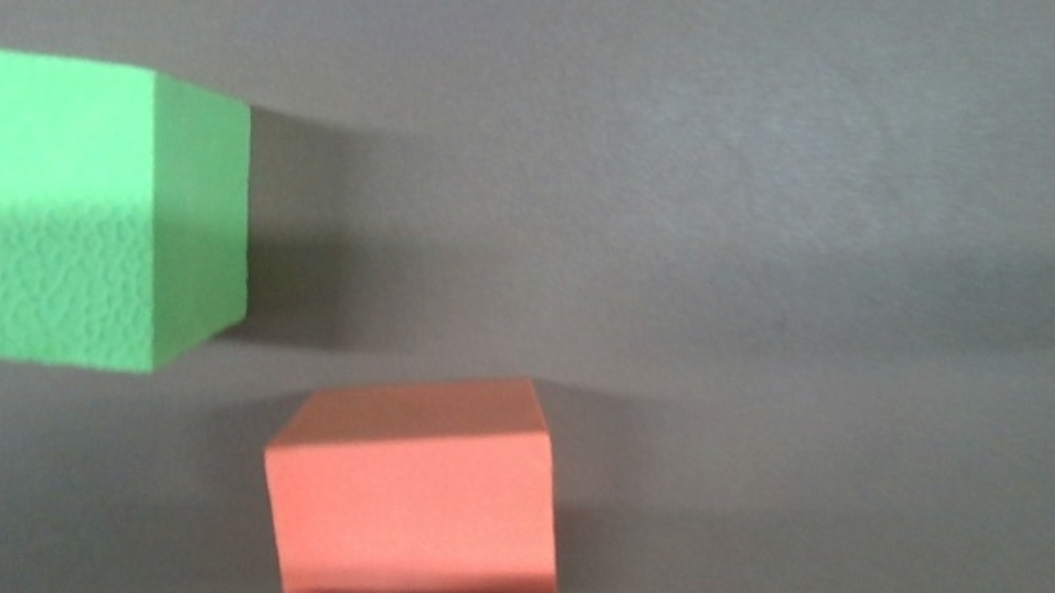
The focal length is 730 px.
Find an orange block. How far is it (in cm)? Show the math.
Position in the image: (413, 490)
Edges: (278, 545), (552, 522)
Size in pixels = sqrt((552 - 278)^2 + (545 - 522)^2) = 275 px
True size ≈ 5.9 cm
Depth = focal length * true size / size in pixels = 730 * 5.9 / 275 = 15.7 cm
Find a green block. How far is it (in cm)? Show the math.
Position in the image: (78, 189)
Edges: (58, 362), (85, 60)
Size in pixels = sqrt((85 - 58)^2 + (362 - 60)^2) = 303 px
True size ≈ 6.1 cm
Depth = focal length * true size / size in pixels = 730 * 6.1 / 303 = 14.7 cm
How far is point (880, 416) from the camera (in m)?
0.22
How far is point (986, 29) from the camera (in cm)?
19.9
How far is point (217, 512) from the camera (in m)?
0.22
